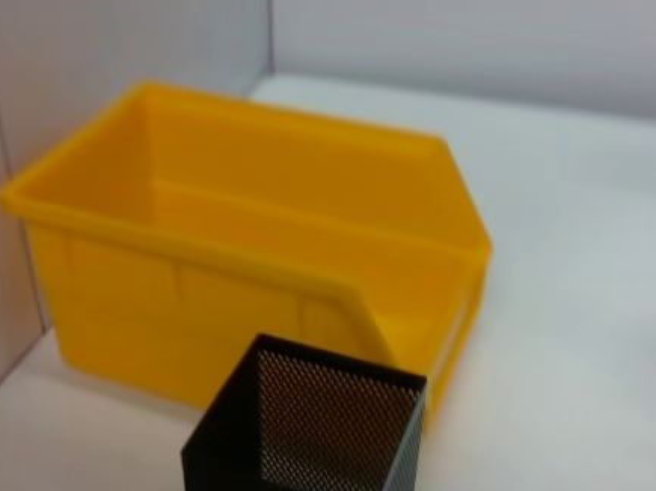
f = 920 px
**Question:** Tell me the distance between the camera and point [315, 470].
Options: 400 mm | 255 mm
**Answer:** 400 mm

**Question:** Check: point [183, 44] nearer than 500 mm to camera?
Options: No | Yes
**Answer:** No

**Question:** Is it more than 700 mm from the camera to point [432, 151]?
Options: No | Yes
**Answer:** No

